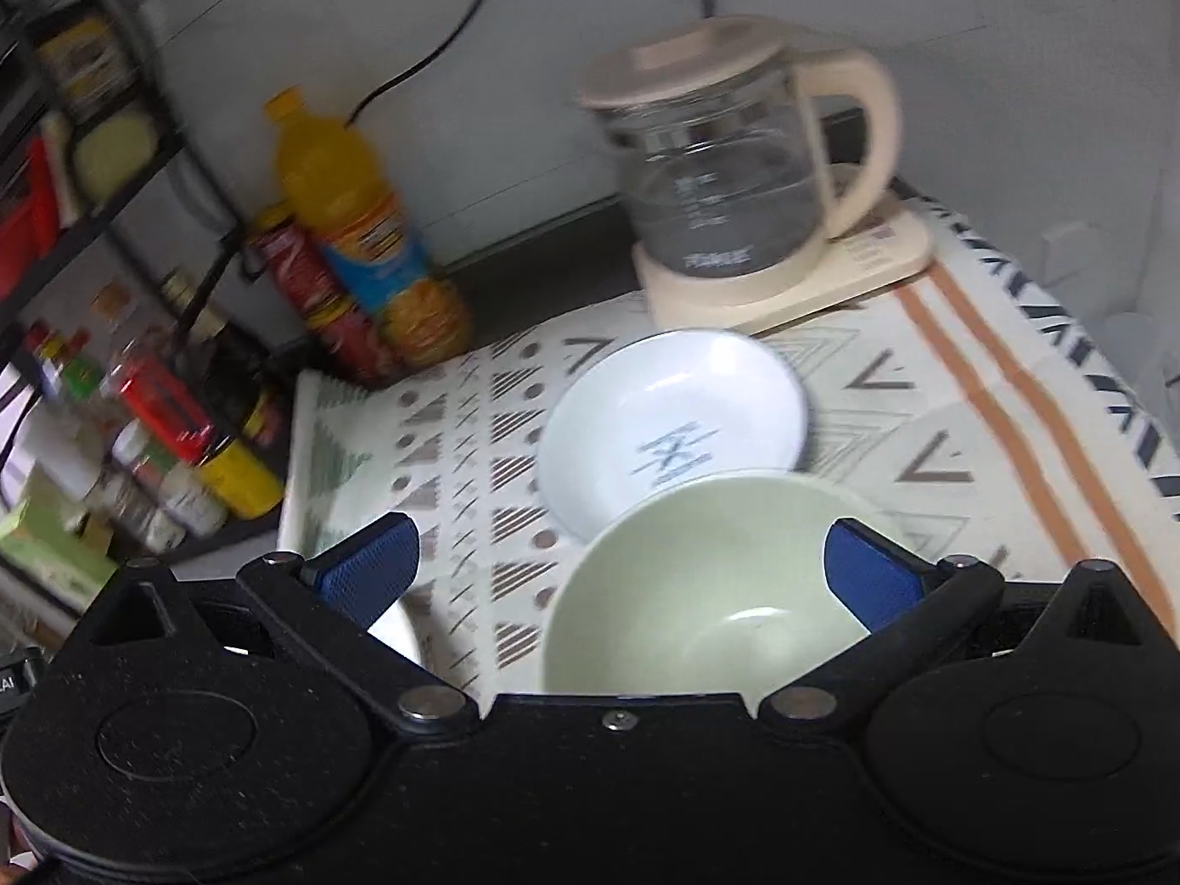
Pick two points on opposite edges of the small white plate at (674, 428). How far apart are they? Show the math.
Real size: about 17.0 cm
Opposite edges: (536, 468), (797, 376)
Size in pixels = sqrt((797 - 536)^2 + (468 - 376)^2) = 277 px
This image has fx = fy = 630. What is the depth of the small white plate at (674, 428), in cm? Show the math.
Depth = focal length * real size / size in pixels = 630 * 17.0 / 277 = 38.7 cm
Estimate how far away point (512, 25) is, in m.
0.448
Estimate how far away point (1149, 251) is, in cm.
74.2
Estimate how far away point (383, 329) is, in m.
0.519
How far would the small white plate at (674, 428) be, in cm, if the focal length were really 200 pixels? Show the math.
Depth = focal length * real size / size in pixels = 200 * 17.0 / 277 = 12.3 cm
